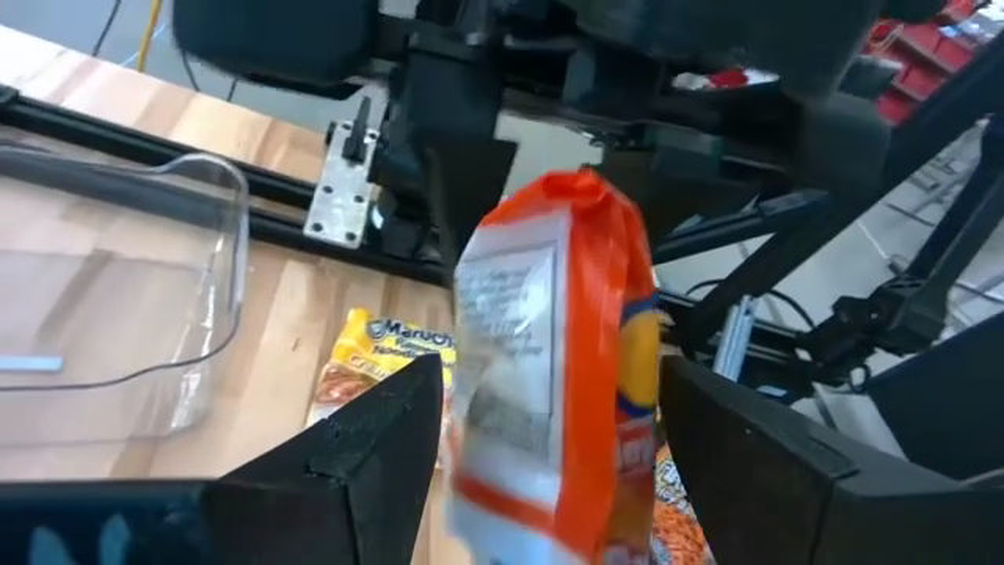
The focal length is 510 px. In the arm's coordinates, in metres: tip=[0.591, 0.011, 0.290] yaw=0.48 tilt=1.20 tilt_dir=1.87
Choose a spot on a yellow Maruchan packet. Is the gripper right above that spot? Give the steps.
Yellow Maruchan packet: at (378, 344)
Going straight down, the gripper lands: below the picture
Offset right in the picture ~ -0.013 m
Offset up in the picture ~ 0.190 m
Picture right, in the arm's axes = (cos(yaw), sin(yaw)) = (cos(0.48), sin(0.48)) = (0.887, 0.462)
Picture up, in the arm's axes = (-sin(yaw), cos(yaw)) = (-0.462, 0.887)
Move = offset right * picture right + offset up * picture up = -0.013 * (0.887, 0.462) + 0.190 * (-0.462, 0.887) = (-0.099, 0.163) m
New position = tip + move = (0.591, 0.011) + (-0.099, 0.163) = (0.492, 0.174) m
Distance to move = sqrt((-0.099)**2 + 0.163**2) = 0.191 m
Lined up (within 0.02 m)? 0.191 >= 0.02, so no
